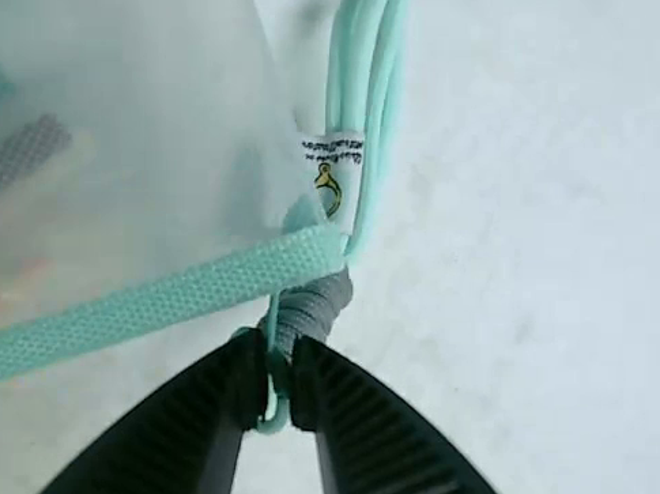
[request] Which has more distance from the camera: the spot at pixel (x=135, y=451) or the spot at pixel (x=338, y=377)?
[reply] the spot at pixel (x=338, y=377)
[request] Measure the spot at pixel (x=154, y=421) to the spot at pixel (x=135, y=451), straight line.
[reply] 0.3 in
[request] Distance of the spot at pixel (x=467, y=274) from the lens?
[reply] 8.8 in
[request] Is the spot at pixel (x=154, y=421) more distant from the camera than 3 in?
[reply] yep
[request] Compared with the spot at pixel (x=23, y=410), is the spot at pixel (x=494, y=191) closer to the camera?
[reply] nope
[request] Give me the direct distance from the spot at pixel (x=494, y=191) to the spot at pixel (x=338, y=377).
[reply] 5.5 in
